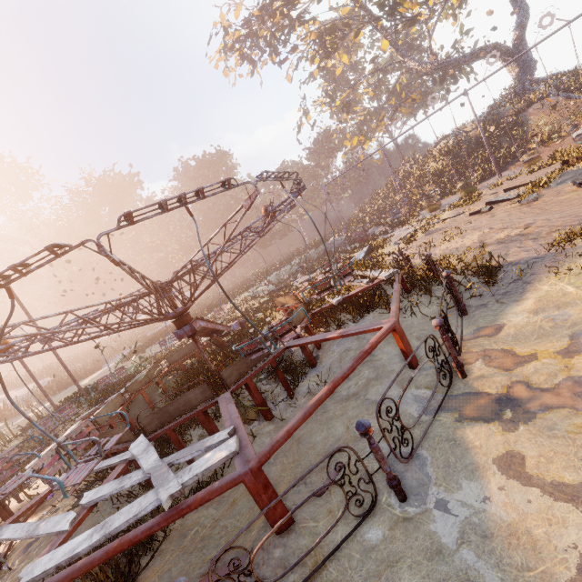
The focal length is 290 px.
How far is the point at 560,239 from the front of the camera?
615cm

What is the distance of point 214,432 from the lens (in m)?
5.77

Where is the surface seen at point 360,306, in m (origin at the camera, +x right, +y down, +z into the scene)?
(2.04, 0.47, 8.52)

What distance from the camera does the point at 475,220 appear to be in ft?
41.9

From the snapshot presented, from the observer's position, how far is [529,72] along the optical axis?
2681 cm

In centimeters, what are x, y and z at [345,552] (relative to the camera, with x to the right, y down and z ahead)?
(53, 257, 286)

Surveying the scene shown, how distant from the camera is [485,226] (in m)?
9.82

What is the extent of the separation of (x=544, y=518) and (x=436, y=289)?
5.40 m

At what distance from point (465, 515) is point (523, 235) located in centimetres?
745

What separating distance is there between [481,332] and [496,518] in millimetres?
3187

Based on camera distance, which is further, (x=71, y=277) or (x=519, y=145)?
(x=71, y=277)

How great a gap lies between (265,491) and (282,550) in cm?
60

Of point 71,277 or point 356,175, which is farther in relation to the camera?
point 356,175

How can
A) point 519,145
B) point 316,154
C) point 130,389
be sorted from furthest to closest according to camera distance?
point 316,154
point 519,145
point 130,389

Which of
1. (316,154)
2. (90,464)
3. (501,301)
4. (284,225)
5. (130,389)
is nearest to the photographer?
(90,464)

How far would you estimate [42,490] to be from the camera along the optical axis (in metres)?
9.20

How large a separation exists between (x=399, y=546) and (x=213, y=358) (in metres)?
9.49

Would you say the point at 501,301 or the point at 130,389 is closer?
the point at 501,301

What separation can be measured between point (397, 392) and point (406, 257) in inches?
220

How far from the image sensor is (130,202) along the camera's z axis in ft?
236

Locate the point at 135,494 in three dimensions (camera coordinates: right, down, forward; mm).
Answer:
(-3228, 4207, 6023)

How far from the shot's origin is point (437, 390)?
425 centimetres

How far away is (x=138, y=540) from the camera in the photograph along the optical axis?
320 centimetres
